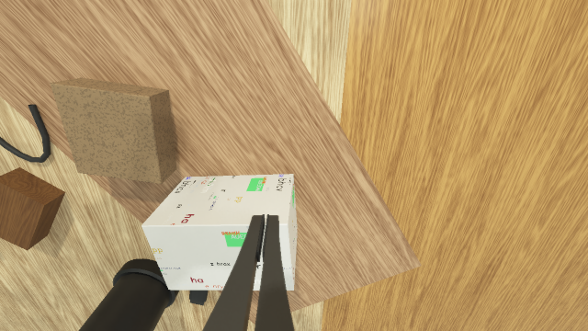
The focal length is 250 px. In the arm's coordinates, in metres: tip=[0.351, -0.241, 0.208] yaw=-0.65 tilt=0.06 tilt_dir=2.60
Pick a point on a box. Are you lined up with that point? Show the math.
Box: pixel (218, 228)
Going straight down, the gripper lands at: (290, 116)
Offset right in the picture ≈ -0.054 m
Offset up in the picture ≈ -0.074 m
Picture right, in the arm's axes = (cos(yaw), sin(yaw)) = (cos(-0.65), sin(-0.65)) = (0.796, -0.605)
Picture up, in the arm's axes = (-sin(yaw), cos(yaw)) = (0.605, 0.796)
Move = offset right × picture right + offset up × picture up = -0.054 × (0.796, -0.605) + (-0.074) × (0.605, 0.796) = (-0.088, -0.026) m
Goal = tip + move = (0.351, -0.241) + (-0.088, -0.026) = (0.263, -0.267) m
Distance to move = √((-0.088)² + (-0.026)²) = 0.092 m
Lined up (within 0.02 m)? 0.092 ≥ 0.02, so no
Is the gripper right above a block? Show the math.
Block: pixel (27, 208)
Going straight down, the gripper lands at: (290, 116)
Offset right in the picture ≈ -0.302 m
Offset up in the picture ≈ -0.112 m
Picture right, in the arm's axes = (cos(yaw), sin(yaw)) = (cos(-0.65), sin(-0.65)) = (0.796, -0.605)
Picture up, in the arm's axes = (-sin(yaw), cos(yaw)) = (0.605, 0.796)
Move = offset right × picture right + offset up × picture up = -0.302 × (0.796, -0.605) + (-0.112) × (0.605, 0.796) = (-0.308, 0.094) m
Goal = tip + move = (0.351, -0.241) + (-0.308, 0.094) = (0.043, -0.147) m
Distance to move = √((-0.308)² + 0.094²) = 0.322 m
Lined up (within 0.02 m)? 0.322 ≥ 0.02, so no
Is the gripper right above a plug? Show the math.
Plug: pixel (197, 296)
Going straight down, the gripper lands at: (290, 116)
Offset right in the picture ≈ -0.134 m
Offset up in the picture ≈ -0.275 m
Picture right, in the arm's axes = (cos(yaw), sin(yaw)) = (cos(-0.65), sin(-0.65)) = (0.796, -0.605)
Picture up, in the arm's axes = (-sin(yaw), cos(yaw)) = (0.605, 0.796)
Move = offset right × picture right + offset up × picture up = -0.134 × (0.796, -0.605) + (-0.275) × (0.605, 0.796) = (-0.273, -0.138) m
Goal = tip + move = (0.351, -0.241) + (-0.273, -0.138) = (0.078, -0.379) m
Distance to move = √((-0.273)² + (-0.138)²) = 0.306 m
Lined up (within 0.02 m)? 0.306 ≥ 0.02, so no
